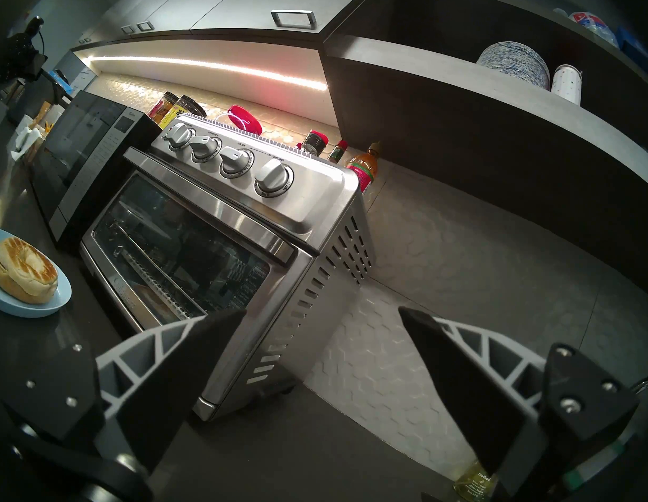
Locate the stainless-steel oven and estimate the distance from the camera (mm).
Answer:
(221, 244), 301 mm

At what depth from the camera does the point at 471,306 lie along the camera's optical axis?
56.0cm

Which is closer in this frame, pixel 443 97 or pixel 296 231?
pixel 296 231

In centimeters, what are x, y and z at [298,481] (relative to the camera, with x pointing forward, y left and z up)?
(27.2, 3.0, -27.8)

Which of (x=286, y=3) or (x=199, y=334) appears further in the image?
(x=286, y=3)

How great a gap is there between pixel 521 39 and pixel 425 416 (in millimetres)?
944

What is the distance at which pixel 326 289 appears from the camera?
1.192 feet

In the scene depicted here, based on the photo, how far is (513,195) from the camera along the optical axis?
540mm

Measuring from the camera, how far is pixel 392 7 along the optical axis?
22.49 inches

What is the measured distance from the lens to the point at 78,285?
0.350 metres

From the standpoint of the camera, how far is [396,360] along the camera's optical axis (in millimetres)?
568

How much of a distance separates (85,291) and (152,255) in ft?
0.527

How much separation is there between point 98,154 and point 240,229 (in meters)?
0.412

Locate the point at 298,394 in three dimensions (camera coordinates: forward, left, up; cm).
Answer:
(51.8, 5.4, -30.0)

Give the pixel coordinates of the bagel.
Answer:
(23, 270)

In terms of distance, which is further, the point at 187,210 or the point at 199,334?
the point at 187,210

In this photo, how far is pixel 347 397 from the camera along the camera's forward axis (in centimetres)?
56.8

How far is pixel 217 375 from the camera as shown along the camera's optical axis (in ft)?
0.832

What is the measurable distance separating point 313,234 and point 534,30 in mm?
765
